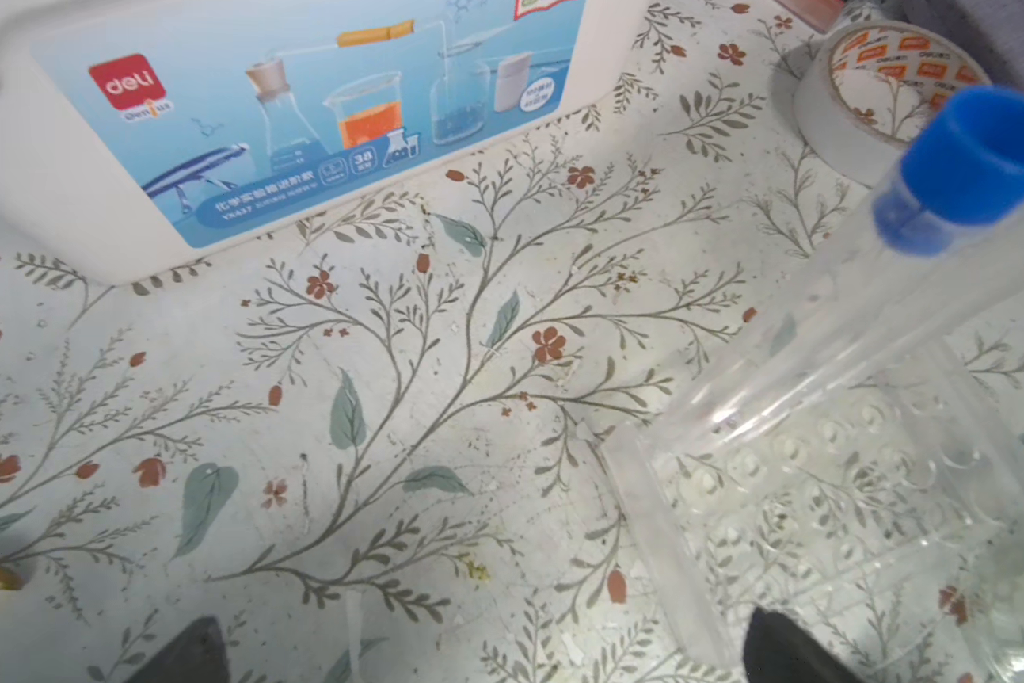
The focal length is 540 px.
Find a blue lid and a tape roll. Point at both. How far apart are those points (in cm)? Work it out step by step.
Blue lid: at (985, 156), depth ~ 6.7 cm
Tape roll: at (879, 80), depth ~ 30.7 cm
Difference in the image plane ~ 20.1 cm
Depth difference = 30.7 - 6.7 = 24.0 cm
Total distance = sqrt(difference in the image plane**2 + depth difference**2) = sqrt(20.1**2 + 24.0**2) = 31.3 cm
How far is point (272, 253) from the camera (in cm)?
24.8
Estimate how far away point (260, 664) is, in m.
0.185
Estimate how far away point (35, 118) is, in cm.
15.3
